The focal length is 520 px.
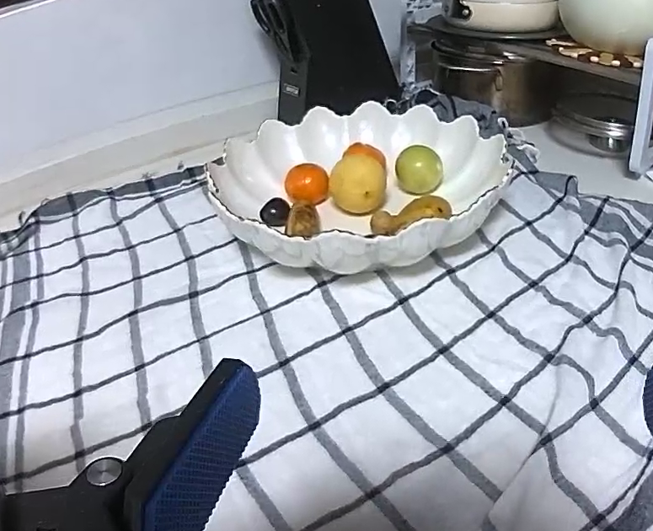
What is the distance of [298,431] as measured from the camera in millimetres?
312

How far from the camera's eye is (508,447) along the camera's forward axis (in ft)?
0.913

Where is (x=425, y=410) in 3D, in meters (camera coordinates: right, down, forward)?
(0.058, 0.091, 0.312)

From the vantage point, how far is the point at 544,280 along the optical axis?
15.69 inches

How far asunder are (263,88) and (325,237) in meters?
0.450

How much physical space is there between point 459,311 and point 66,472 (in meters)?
0.308

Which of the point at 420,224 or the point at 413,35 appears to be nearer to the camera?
the point at 420,224

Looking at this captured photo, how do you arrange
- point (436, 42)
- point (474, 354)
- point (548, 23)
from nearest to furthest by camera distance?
point (474, 354) < point (548, 23) < point (436, 42)

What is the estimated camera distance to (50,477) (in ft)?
0.956

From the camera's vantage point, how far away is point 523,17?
23.36 inches

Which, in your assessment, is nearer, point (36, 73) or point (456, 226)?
point (456, 226)

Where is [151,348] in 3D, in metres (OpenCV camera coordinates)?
(-0.139, 0.065, 0.388)

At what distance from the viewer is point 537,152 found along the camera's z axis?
592 mm

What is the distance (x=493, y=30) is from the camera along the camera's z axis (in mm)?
612

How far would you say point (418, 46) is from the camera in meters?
0.733

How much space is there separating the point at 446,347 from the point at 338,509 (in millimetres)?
143

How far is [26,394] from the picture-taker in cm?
35.4

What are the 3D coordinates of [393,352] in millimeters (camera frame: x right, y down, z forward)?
(46, 61, 358)

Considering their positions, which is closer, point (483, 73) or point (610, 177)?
point (610, 177)

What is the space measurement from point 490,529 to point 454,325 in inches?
6.41

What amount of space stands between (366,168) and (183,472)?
0.413 meters

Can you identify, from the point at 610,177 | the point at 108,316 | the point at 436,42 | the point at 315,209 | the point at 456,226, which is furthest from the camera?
the point at 436,42

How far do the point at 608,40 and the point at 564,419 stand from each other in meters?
0.468
